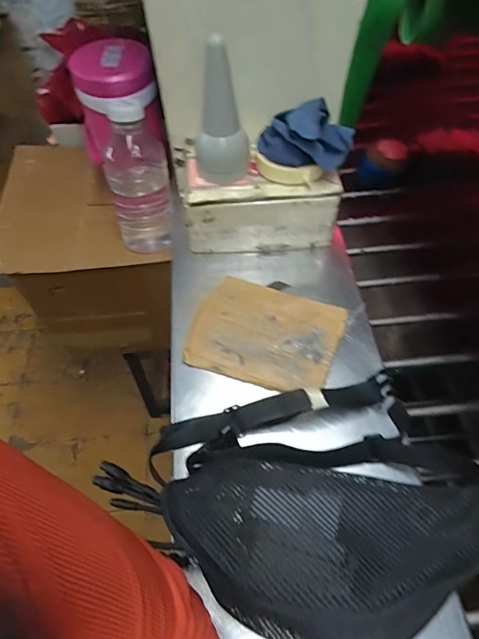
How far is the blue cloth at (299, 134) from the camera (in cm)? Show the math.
Endpoints: (258, 136), (354, 135)
Physical size ~ 11.1 cm
Apparent size = sqrt((354 - 258)**2 + (136 - 135)**2) = 96 px
Focal length ~ 420 px
Depth = focal length * physical size / apparent size = 420 * 11.1 / 96 = 48.6 cm
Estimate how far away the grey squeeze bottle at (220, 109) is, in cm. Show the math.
Endpoints: (218, 34), (218, 185)
Physical size ~ 17.1 cm
Apparent size = 185 - 34 = 151 px
Depth = focal length * physical size / apparent size = 420 * 17.1 / 151 = 47.6 cm
